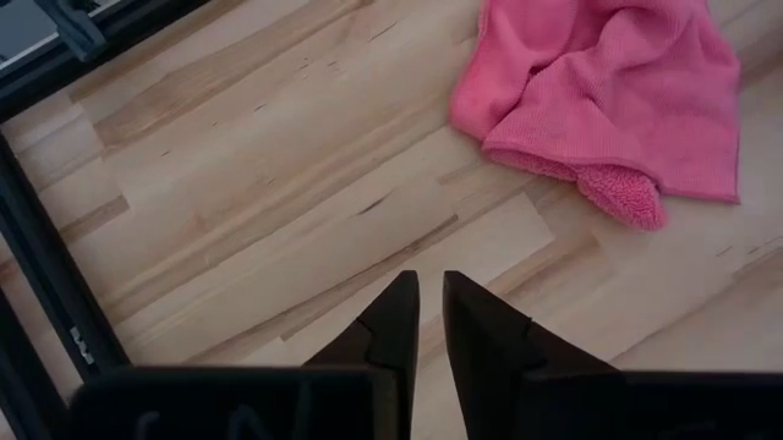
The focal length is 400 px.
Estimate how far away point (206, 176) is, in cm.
29.0
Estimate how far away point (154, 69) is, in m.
0.296
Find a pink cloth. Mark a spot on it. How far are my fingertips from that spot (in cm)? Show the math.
Where the fingertips would meet: pixel (431, 293), depth ≈ 11.0 cm
Pink cloth: pixel (593, 102), depth ≈ 26.6 cm
Forward = object depth − fingertip depth = 26.6 − 11.0 = 15.6 cm
Right of the fingertips ≈ 12.5 cm
Down from the fingertips ≈ -10.2 cm
Total distance = √(forward² + right² + down²) = √(15.6² + 12.5² + (-10.2)²) = 22.4 cm
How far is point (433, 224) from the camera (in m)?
0.287
